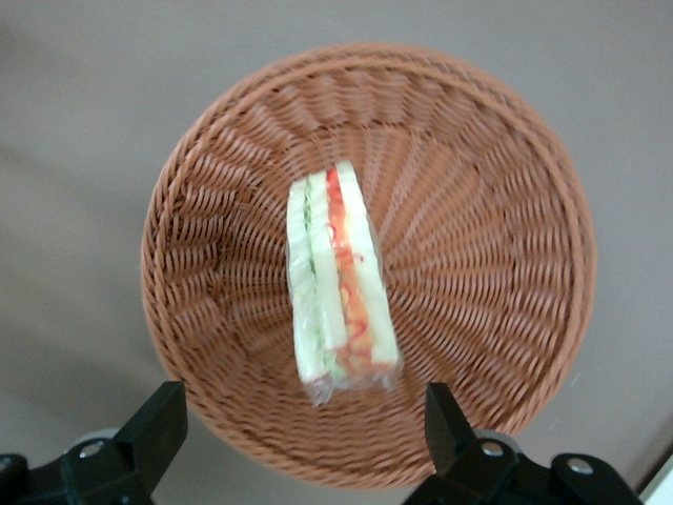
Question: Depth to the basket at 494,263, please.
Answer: 30.0 cm.

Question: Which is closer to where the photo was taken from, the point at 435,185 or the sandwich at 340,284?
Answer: The sandwich at 340,284.

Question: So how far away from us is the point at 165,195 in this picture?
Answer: 25.3 cm.

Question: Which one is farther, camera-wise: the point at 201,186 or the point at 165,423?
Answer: The point at 201,186.

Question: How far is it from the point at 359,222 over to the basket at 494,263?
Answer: 12.1 cm.

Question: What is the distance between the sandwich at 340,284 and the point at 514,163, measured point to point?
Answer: 14.7 cm.

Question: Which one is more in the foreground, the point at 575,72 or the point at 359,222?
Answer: The point at 359,222.

